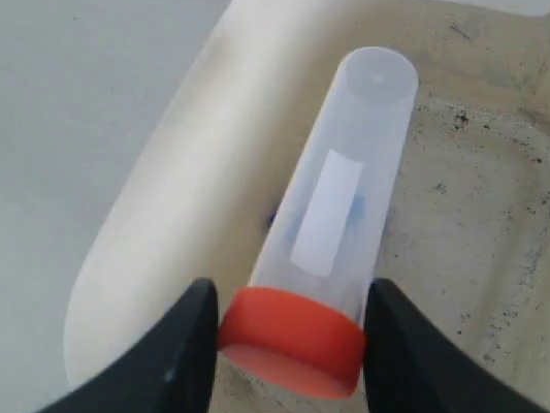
Query: Compute the norm of the vector from the point at (432, 106) to the capped tube at (342, 181). Reply in plain English.
Result: 230 millimeters or so.
Query: Let me know the depth of the capped tube at (342, 181). Reply in plain English.
Result: 137 millimeters or so.
Query: What's the camera's distance to the point at (236, 103)? Reply in plain English.
Result: Looks like 259 millimeters.
